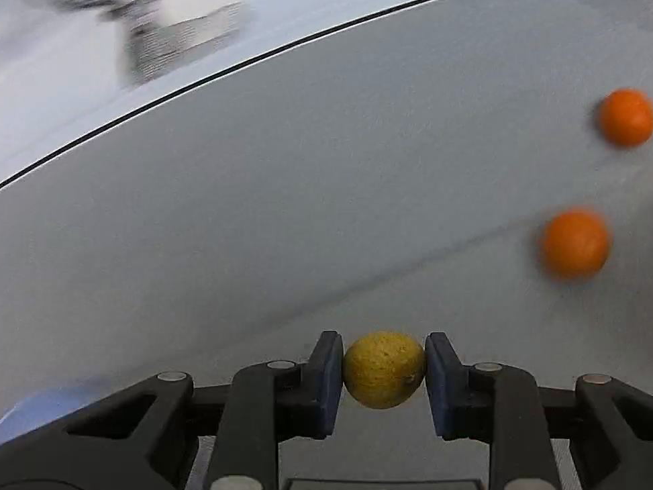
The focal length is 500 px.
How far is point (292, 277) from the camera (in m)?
0.278
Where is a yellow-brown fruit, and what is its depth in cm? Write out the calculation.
Pixel: (383, 370)
Edges: (384, 331), (384, 409)
Span in pixels = 409 - 331 = 78 px
Actual span ≈ 2.2 cm
Depth = focal length · actual span / span in pixels = 500 · 2.2 / 78 = 14.1 cm
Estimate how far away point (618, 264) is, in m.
0.256
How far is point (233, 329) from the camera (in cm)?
26.9
